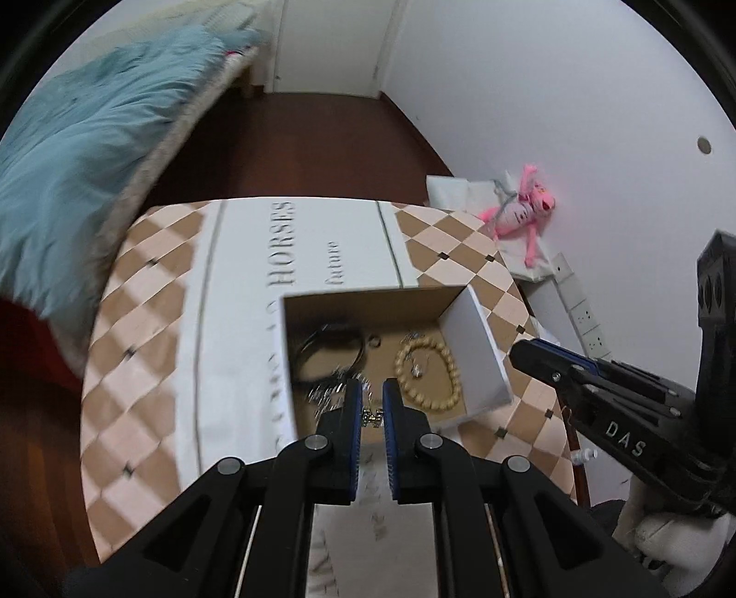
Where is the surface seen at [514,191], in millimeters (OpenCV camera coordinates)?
(494, -370, 821)

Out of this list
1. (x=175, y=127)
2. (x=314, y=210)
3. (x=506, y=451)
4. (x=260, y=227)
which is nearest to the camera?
(x=506, y=451)

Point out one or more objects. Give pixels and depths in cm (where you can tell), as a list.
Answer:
- beaded bracelet (427, 372)
- open white cardboard box (479, 350): 24.7 cm
- small gold earring (372, 418)

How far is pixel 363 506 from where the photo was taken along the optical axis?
0.196 metres

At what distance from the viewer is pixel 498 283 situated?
1.239 ft

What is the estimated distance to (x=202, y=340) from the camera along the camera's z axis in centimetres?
24.4

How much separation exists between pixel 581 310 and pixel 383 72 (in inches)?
88.55

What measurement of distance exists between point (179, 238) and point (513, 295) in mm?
467

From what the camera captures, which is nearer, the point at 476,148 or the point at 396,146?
the point at 476,148

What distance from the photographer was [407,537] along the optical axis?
184 mm

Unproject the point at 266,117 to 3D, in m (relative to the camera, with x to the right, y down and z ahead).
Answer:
(-0.642, -1.156, 1.437)

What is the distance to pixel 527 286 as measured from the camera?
89.8 centimetres

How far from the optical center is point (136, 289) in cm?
25.0

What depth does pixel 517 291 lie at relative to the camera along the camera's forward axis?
1.246ft

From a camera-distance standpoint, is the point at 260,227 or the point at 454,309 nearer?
the point at 454,309

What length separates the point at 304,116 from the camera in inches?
59.96

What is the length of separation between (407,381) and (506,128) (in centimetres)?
107.8

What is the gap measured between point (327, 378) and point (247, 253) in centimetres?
18.0
